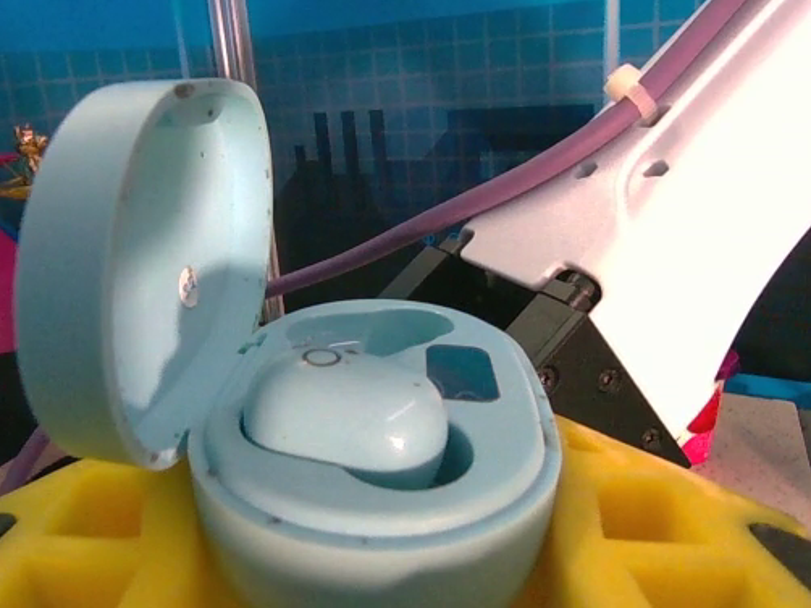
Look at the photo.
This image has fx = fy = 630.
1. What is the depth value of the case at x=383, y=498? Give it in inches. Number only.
2.1
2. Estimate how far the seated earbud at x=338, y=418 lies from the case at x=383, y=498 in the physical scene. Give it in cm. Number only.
0.9
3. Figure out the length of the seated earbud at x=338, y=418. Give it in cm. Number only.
2.0
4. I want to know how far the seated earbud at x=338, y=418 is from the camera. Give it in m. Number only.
0.059
